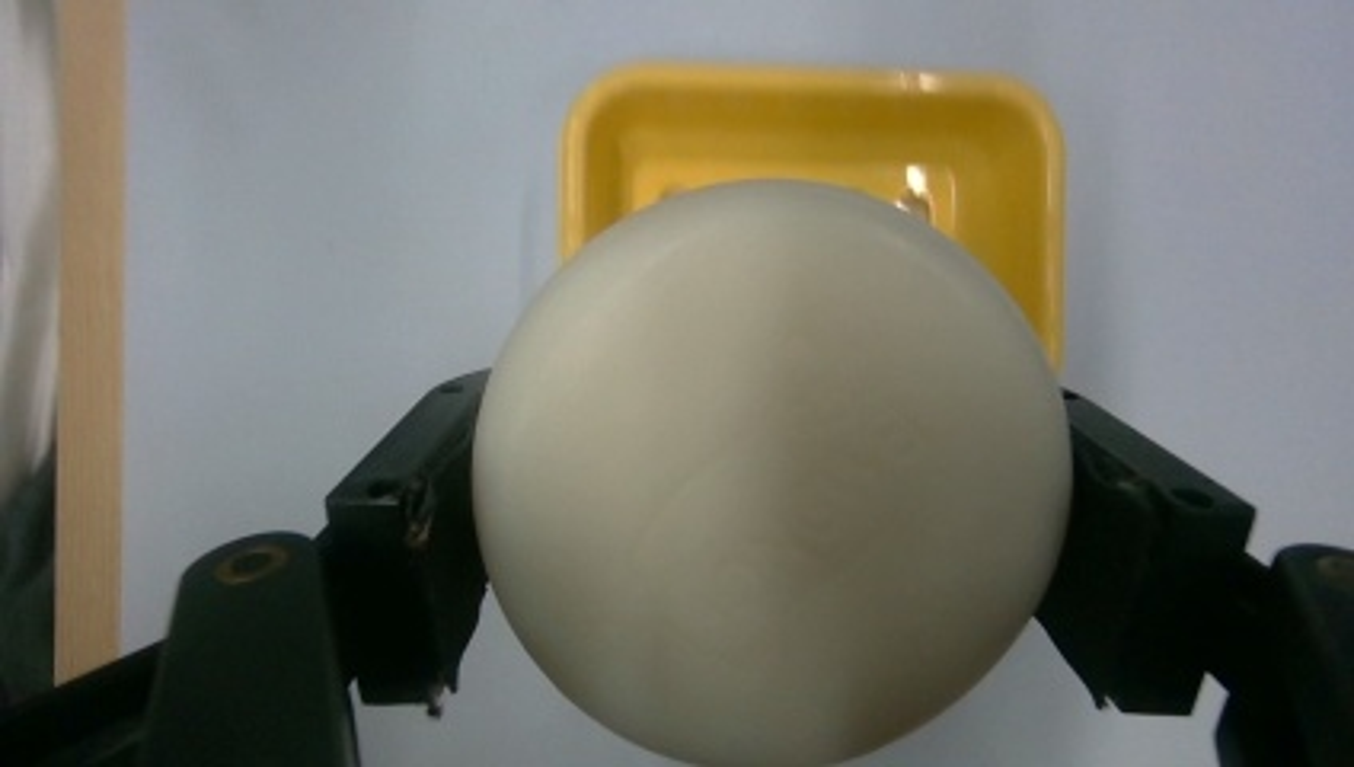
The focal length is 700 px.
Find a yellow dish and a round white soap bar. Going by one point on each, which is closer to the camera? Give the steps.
Yellow dish: at (937, 139), depth ≈ 19.1 cm
Round white soap bar: at (774, 474), depth ≈ 5.8 cm
Compare the depths: 5.8 < 19.1
Closer to the camera: round white soap bar
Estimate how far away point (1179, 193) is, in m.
0.218
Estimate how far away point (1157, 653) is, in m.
0.066
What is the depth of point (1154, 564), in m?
0.062
